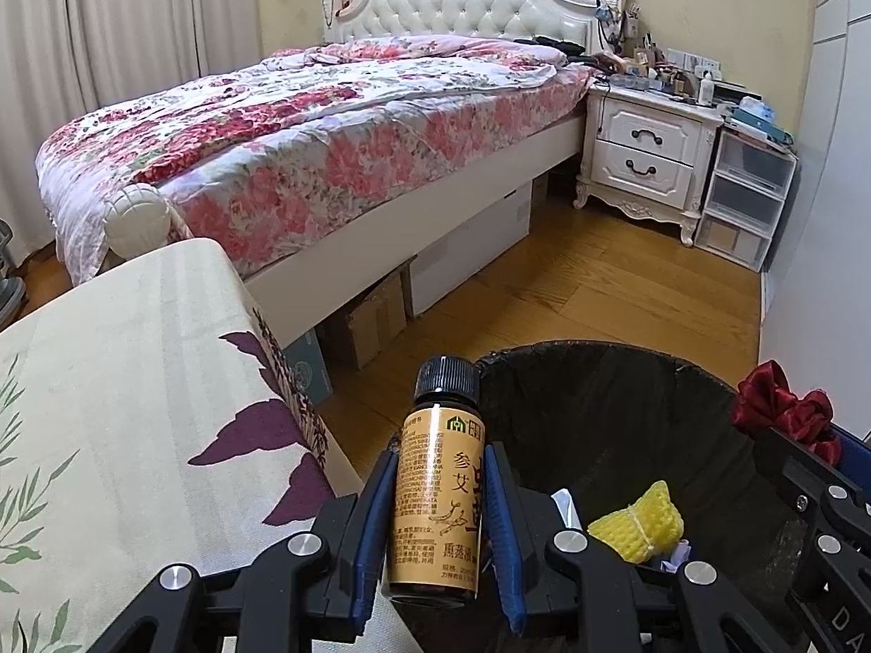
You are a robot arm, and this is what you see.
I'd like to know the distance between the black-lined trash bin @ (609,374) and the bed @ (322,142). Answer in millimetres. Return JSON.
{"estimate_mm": 587}
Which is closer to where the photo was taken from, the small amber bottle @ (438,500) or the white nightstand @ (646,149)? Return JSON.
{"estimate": "small amber bottle"}
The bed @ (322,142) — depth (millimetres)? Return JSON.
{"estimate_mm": 632}
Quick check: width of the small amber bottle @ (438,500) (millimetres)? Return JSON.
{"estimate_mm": 21}
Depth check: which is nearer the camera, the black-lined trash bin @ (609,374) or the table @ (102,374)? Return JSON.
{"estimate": "table"}
